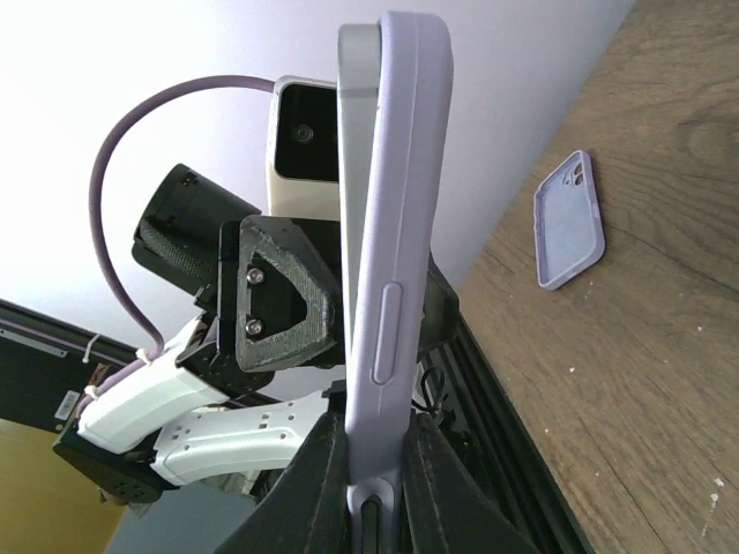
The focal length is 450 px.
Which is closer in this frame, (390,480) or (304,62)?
(390,480)

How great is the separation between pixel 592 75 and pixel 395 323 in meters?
0.59

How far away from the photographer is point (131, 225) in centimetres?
63.9

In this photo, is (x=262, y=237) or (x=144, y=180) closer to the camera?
(x=262, y=237)

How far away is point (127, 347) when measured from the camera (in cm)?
72.4

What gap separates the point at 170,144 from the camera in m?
0.60

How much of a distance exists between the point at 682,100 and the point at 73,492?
130.76 inches

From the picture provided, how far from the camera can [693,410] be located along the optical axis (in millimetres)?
269

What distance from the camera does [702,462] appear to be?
0.25 metres

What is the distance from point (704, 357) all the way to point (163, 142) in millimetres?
620

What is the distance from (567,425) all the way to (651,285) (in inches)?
4.94

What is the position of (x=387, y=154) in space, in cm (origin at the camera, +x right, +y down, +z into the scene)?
(0.3, -1.8, 6.7)

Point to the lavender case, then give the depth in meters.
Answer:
(398, 231), 0.070 meters

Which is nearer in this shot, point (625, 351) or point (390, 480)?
point (390, 480)

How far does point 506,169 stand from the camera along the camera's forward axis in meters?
0.65

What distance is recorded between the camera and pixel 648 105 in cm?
42.1

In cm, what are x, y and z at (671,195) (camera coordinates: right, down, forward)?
(24.0, -6.4, 35.1)

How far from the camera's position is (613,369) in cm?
33.5
